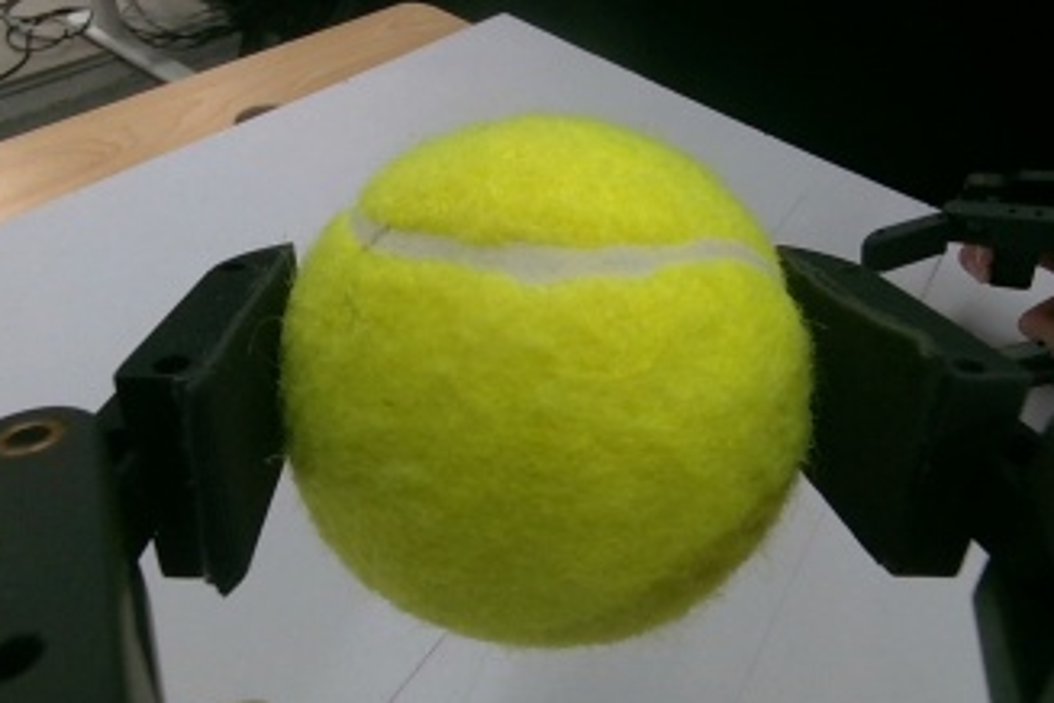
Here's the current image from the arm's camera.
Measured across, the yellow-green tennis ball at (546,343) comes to 5.6 cm.
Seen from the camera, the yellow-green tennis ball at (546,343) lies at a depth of 6.0 cm.
